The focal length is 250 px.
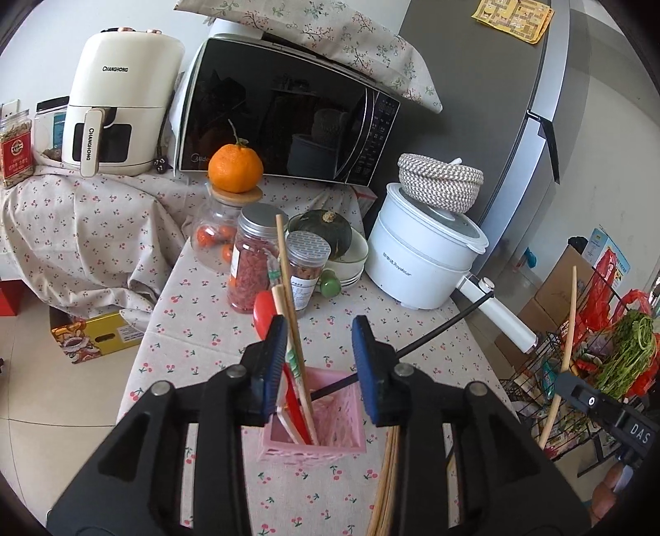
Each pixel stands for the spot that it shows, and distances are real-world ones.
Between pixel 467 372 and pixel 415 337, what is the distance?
0.128m

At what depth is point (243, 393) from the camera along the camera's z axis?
0.071 metres

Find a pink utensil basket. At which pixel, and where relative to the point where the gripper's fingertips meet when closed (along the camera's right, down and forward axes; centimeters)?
[338,429], offset (1.8, 11.9, 6.2)

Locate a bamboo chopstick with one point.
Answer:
(291, 317)

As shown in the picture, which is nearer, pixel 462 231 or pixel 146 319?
pixel 462 231

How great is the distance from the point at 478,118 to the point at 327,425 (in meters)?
0.732

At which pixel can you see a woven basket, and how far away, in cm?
[439,181], 39.8 cm

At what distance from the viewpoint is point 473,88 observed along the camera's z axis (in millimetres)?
477

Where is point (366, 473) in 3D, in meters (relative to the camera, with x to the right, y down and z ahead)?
(0.053, 0.238, 0.202)

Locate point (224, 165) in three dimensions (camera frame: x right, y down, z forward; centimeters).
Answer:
(-13.1, -12.9, 31.9)

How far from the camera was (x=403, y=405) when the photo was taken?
0.067 m

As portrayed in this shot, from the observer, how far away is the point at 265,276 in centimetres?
31.7

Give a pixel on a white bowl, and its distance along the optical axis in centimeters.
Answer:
(352,261), 40.9 centimeters

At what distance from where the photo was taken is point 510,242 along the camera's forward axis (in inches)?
24.15

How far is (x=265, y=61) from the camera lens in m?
0.324

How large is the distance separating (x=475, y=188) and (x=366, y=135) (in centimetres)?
26.9

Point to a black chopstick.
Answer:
[437,330]

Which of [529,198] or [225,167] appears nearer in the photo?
[225,167]

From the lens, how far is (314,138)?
1.562 ft

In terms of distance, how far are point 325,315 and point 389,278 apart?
0.479 ft

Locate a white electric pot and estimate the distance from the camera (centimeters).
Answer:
(420, 251), 40.5 centimeters

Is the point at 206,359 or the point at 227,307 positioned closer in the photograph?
the point at 206,359

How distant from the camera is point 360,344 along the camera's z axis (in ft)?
0.321
